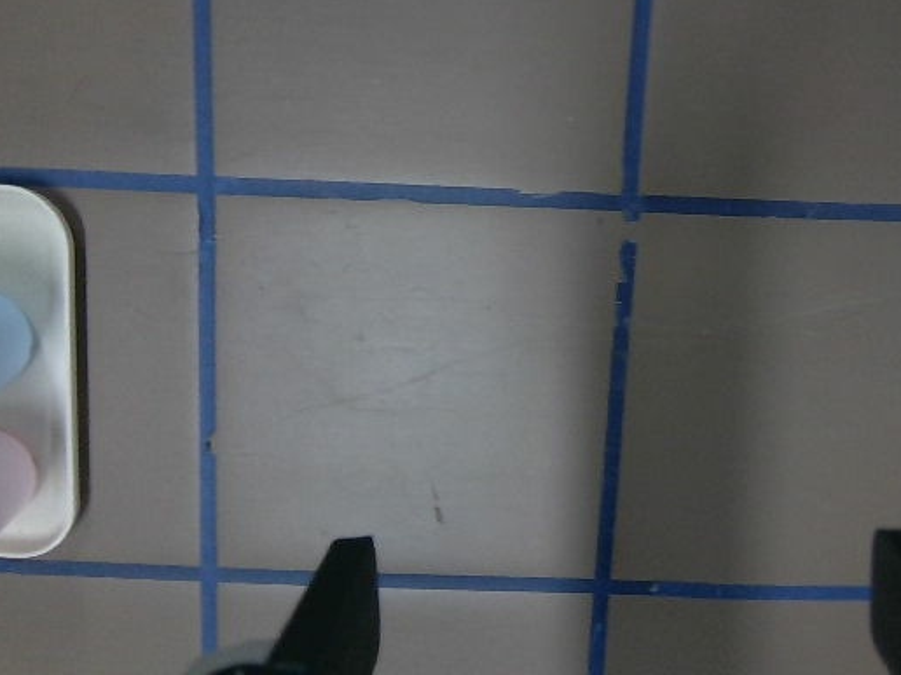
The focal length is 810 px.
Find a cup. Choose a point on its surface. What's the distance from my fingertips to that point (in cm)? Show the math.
Where the fingertips would meet: at (619, 549), depth: about 16.0 cm
Cup: at (14, 339), depth: about 45.8 cm
Forward = object depth - fingertip depth = 45.8 - 16.0 = 29.8 cm
Right of the fingertips: about -32.0 cm
Down from the fingertips: about -1.2 cm
Total distance = sqrt(forward^2 + right^2 + down^2) = sqrt(29.8^2 + (-32.0)^2 + (-1.2)^2) = 43.7 cm
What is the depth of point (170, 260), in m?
0.467
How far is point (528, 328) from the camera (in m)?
0.477
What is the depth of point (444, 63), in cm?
45.1
